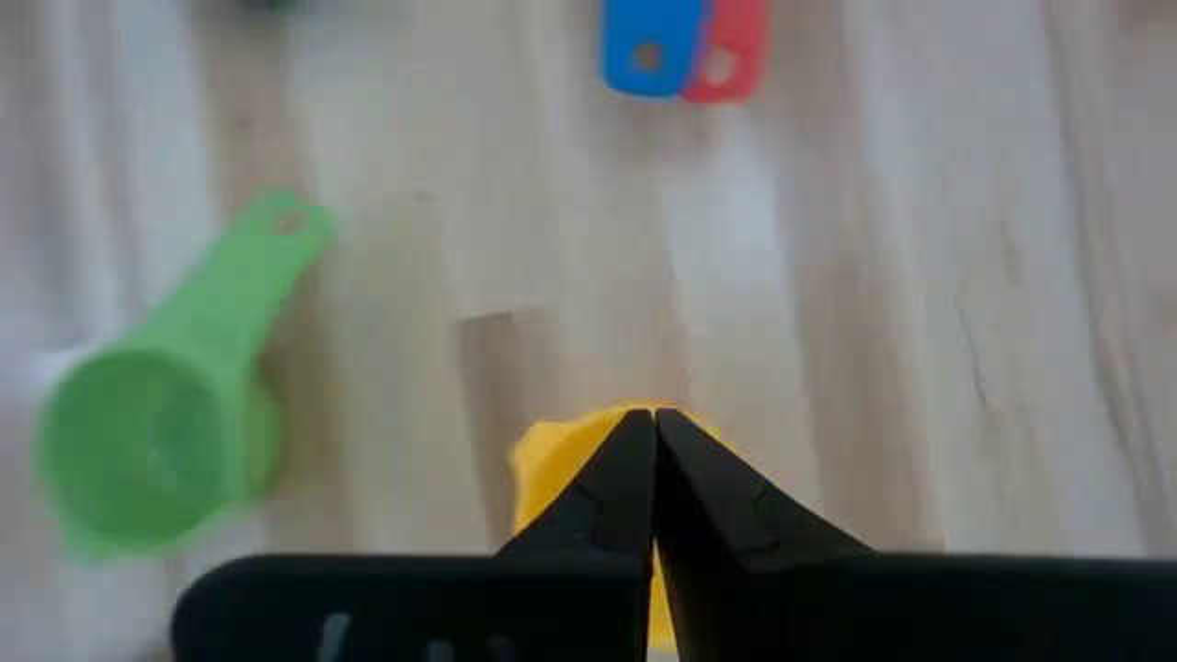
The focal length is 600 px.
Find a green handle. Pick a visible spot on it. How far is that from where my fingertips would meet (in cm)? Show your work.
Where the fingertips would meet: at (655, 440), depth ≈ 10.9 cm
Green handle: at (214, 320), depth ≈ 20.0 cm
Forward = object depth − fingertip depth = 20.0 − 10.9 = 9.1 cm
Right of the fingertips ≈ -14.0 cm
Down from the fingertips ≈ -2.4 cm
Total distance = √(forward² + right² + down²) = √(9.1² + (-14.0)² + (-2.4)²) = 16.9 cm
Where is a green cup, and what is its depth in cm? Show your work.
Position in the image: (157, 433)
Opposite edges: (143, 321), (272, 459)
Size in pixels = √((272 − 143)² + (459 − 321)²) = 189 px
Physical size ≈ 6.6 cm
Depth = focal length × physical size ÷ size in pixels = 600 × 6.6 ÷ 189 = 21.0 cm
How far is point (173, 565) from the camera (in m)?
0.235
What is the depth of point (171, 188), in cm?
23.9
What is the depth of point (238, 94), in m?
0.239
